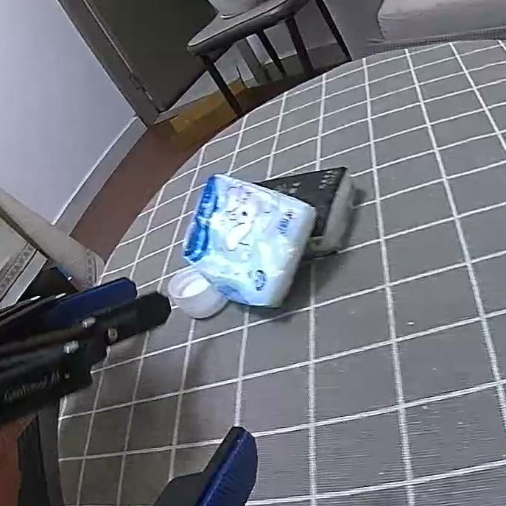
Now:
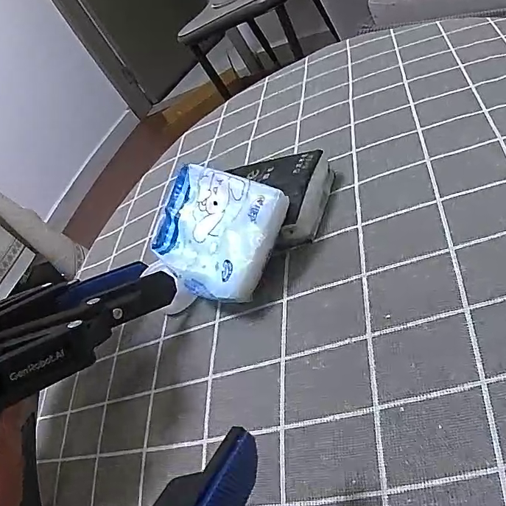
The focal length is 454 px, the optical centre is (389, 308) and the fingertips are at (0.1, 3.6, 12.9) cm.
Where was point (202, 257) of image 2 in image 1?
[235, 265]
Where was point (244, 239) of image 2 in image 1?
[275, 250]
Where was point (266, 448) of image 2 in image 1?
[285, 446]
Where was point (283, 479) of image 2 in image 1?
[313, 473]
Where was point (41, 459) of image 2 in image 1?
[64, 457]
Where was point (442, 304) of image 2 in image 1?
[460, 313]
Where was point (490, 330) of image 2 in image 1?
[505, 336]
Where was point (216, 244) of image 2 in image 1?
[247, 253]
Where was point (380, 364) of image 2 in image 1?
[404, 367]
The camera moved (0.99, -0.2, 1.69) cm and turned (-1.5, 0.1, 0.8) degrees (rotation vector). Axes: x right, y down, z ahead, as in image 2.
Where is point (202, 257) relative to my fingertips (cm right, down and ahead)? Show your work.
Same point in image 1: (235, 265)
Lens distortion: too large to triangulate
Estimated depth ≈ 21.4 cm
Right of the camera ≈ -9.4 cm
Down from the camera ≈ -2.6 cm
Offset = (right, down, depth) - fingertips = (-9.4, -2.6, 21.4) - (0.1, 3.6, 12.9) = (-9.5, -6.2, 8.5) cm
Would the fingertips close on that exact spot? no
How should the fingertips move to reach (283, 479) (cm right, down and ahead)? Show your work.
Same point in image 1: (313, 473)
Lens distortion: too large to triangulate
Estimated depth ≈ 16.4 cm
Right of the camera ≈ -4.1 cm
Down from the camera ≈ 6.7 cm
Offset = (right, down, depth) - fingertips = (-4.1, 6.7, 16.4) - (0.1, 3.6, 12.9) = (-4.2, 3.1, 3.5) cm
Would the fingertips close on that exact spot? no
